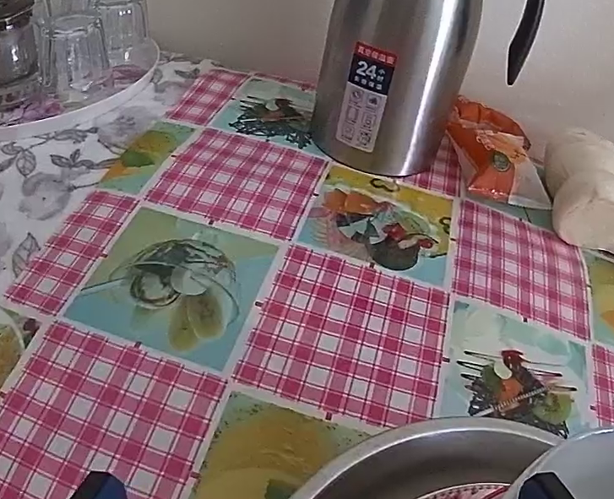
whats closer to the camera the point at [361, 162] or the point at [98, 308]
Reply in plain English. It's the point at [98, 308].
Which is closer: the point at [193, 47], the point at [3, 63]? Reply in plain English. The point at [3, 63] is closer to the camera.
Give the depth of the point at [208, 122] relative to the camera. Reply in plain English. Roughly 491 mm.
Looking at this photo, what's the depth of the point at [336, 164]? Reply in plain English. Maybe 473 mm.
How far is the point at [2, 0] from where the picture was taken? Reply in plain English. The depth is 445 mm.
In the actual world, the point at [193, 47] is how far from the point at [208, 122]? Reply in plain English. Roughly 183 mm.
